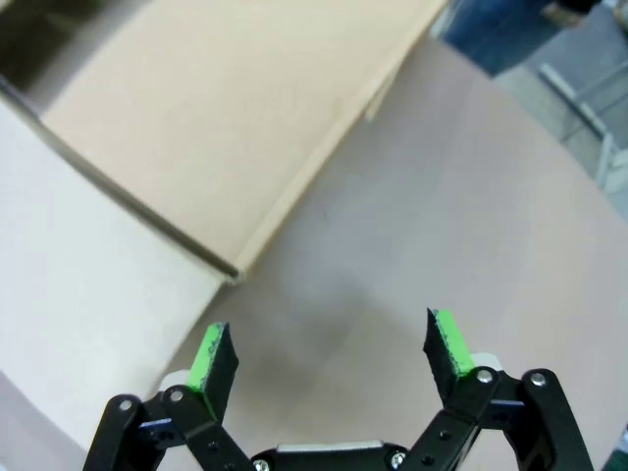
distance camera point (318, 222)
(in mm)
Around 256 mm.
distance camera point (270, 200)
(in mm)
Around 148 mm.
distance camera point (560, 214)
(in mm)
Around 284 mm.
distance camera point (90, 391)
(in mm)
Around 132 mm.
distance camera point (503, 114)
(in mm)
Around 287 mm.
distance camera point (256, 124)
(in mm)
Around 149 mm.
